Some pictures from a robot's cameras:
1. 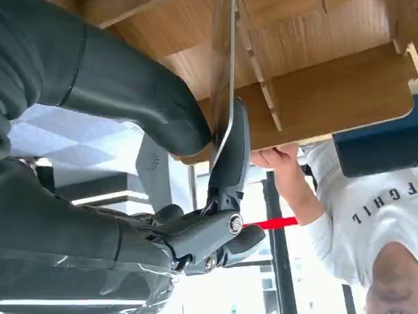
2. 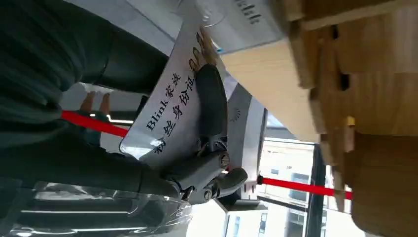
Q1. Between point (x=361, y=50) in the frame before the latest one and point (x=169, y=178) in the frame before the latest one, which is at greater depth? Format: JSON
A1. {"answer": "point (x=169, y=178) in the frame before the latest one"}

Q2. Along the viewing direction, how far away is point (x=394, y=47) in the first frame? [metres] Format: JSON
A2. {"answer_m": 0.24}

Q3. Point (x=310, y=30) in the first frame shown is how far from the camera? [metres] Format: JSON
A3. {"answer_m": 0.22}

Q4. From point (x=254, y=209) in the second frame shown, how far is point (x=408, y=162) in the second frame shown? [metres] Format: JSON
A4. {"answer_m": 1.17}

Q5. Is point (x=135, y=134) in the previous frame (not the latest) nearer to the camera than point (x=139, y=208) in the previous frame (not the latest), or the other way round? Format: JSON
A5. {"answer": "point (x=135, y=134) in the previous frame (not the latest)"}

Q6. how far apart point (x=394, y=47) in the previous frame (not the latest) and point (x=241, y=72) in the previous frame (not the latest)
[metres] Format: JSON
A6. {"answer_m": 0.13}

